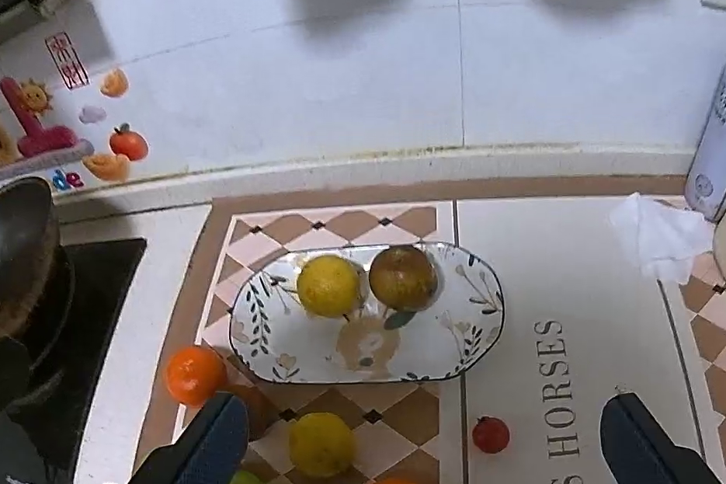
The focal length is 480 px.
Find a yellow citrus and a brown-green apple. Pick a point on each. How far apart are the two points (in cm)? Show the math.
Yellow citrus: at (331, 284), depth ≈ 43.6 cm
Brown-green apple: at (403, 276), depth ≈ 43.9 cm
Gap in the image plane ≈ 6.7 cm
Depth gap = 43.9 − 43.6 = 0.3 cm
Straight-line distance = √(gap in the image plane² + depth gap²) = √(6.7² + 0.3²) = 6.7 cm
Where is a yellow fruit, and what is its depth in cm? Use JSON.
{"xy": [321, 443], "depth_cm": 35.9}
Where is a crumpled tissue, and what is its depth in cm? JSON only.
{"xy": [659, 236], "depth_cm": 50.4}
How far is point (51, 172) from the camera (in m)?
0.56
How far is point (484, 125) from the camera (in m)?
0.54
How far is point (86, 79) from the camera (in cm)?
44.9
